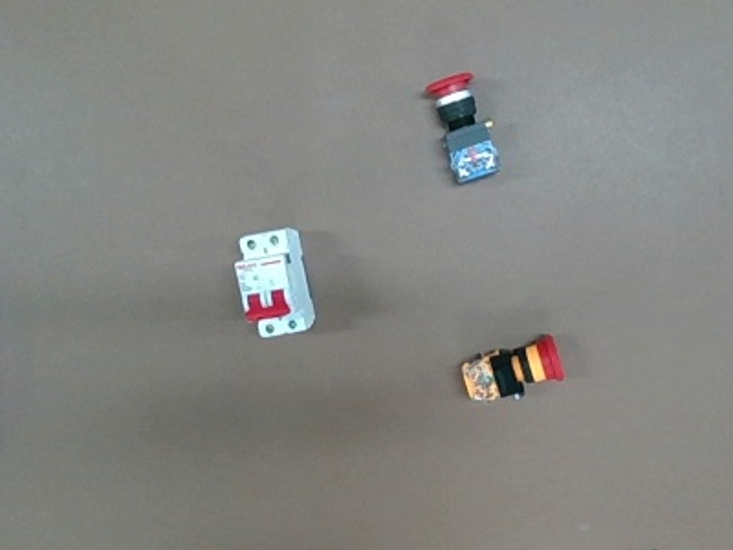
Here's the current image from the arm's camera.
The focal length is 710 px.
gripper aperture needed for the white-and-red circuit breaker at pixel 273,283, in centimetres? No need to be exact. 5 centimetres.
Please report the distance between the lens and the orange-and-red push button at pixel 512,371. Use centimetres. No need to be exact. 56 centimetres.
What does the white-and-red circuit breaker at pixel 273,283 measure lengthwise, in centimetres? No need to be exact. 8 centimetres.
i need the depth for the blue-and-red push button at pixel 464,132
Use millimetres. 527 millimetres.
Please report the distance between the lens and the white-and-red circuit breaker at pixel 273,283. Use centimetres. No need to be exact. 50 centimetres.
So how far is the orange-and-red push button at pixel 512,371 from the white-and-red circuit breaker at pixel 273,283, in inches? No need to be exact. 8 inches.
